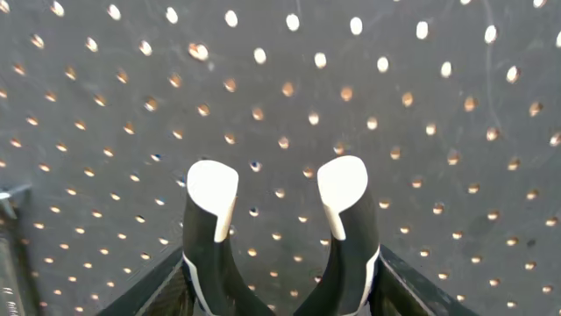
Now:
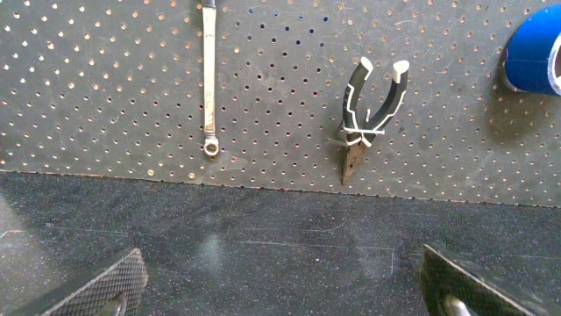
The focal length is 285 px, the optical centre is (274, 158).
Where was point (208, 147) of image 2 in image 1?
out of view
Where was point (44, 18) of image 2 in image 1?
out of view
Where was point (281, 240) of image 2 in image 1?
out of view
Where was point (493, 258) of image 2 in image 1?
out of view
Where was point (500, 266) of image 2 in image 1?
out of view
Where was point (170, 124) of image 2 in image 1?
out of view
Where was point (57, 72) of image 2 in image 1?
out of view
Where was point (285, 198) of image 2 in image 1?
out of view
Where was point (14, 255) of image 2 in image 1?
out of view
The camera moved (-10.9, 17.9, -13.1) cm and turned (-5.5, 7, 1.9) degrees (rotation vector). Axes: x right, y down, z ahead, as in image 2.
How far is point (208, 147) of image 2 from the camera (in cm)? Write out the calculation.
In image 1: out of view, so can't triangulate
Depth ~ 34.6 cm
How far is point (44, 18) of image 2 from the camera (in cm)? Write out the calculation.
In image 1: out of view, so can't triangulate
Depth ~ 28.7 cm
